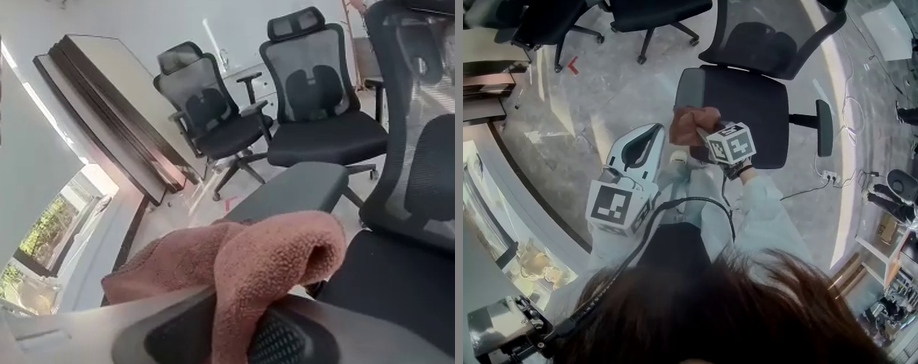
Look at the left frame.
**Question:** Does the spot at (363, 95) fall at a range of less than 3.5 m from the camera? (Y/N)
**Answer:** Y.

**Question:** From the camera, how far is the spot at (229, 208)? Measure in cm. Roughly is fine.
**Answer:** Depth: 133 cm.

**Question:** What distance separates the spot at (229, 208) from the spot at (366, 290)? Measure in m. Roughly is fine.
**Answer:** Roughly 1.08 m.

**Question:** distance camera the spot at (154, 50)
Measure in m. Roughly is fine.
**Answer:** The camera is 1.81 m from the spot at (154, 50).

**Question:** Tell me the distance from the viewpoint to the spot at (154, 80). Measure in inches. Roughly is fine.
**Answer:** 49 in, roughly.

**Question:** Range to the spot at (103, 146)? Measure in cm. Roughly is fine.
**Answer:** About 144 cm.

